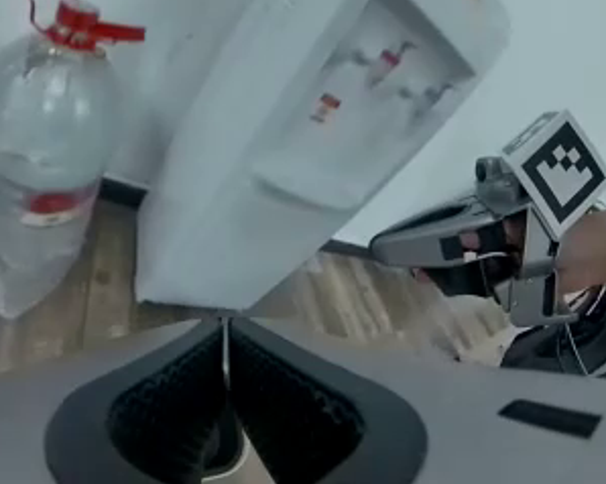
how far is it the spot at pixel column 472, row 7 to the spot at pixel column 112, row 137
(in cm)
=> about 56.9 centimetres
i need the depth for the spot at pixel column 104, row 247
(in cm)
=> about 63.6 centimetres
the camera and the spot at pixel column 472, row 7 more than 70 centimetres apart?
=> nope
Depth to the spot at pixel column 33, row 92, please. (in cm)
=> about 25.9 centimetres
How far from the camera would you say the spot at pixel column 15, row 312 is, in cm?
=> about 42.1 centimetres
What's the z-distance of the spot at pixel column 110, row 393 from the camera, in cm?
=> about 6.1 centimetres
